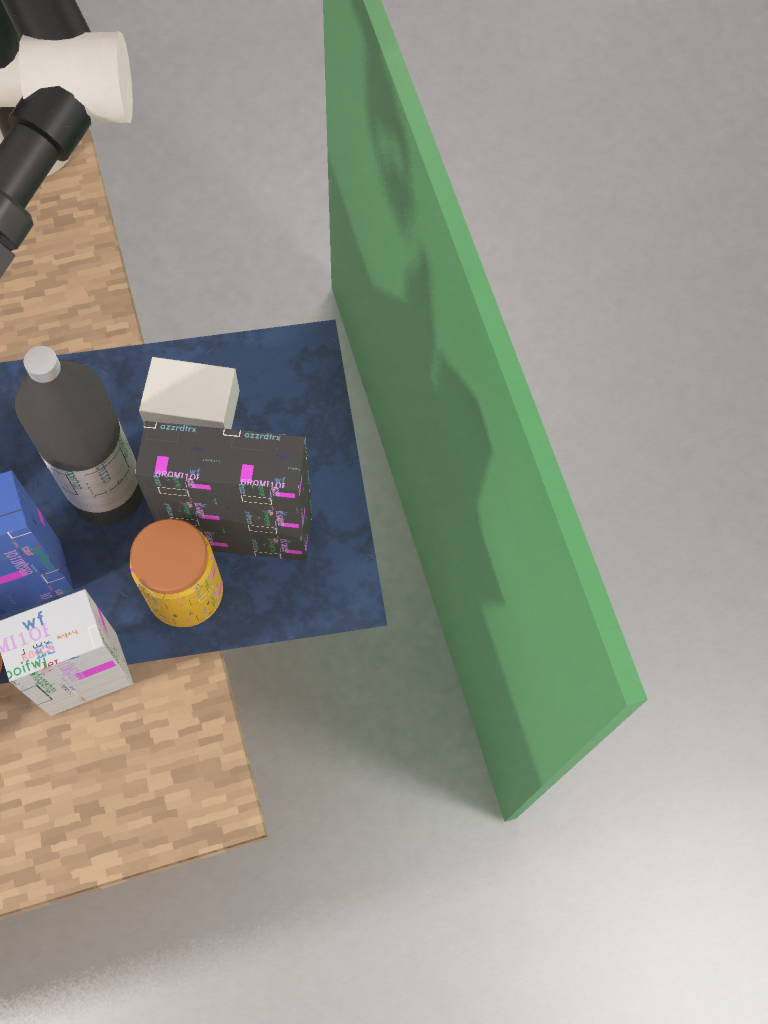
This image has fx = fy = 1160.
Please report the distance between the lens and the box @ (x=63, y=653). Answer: 4 ft.
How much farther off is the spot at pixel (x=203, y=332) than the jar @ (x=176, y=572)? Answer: 3 ft.
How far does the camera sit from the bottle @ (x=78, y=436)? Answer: 4 ft.
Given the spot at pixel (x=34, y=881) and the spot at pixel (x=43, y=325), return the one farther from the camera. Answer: The spot at pixel (x=43, y=325).
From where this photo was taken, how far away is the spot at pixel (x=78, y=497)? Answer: 4 ft.
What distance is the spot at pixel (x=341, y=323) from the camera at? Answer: 7 ft.
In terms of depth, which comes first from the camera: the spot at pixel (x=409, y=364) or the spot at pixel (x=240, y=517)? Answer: The spot at pixel (x=240, y=517).
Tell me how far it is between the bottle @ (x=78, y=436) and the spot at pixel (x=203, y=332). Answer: 4 ft.
